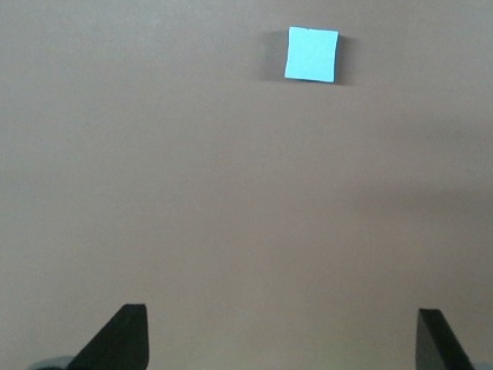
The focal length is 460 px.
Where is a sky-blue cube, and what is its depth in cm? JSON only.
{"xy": [311, 51], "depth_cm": 55.2}
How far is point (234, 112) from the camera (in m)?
0.623
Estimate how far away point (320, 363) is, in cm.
70.6
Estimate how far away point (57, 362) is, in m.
0.709
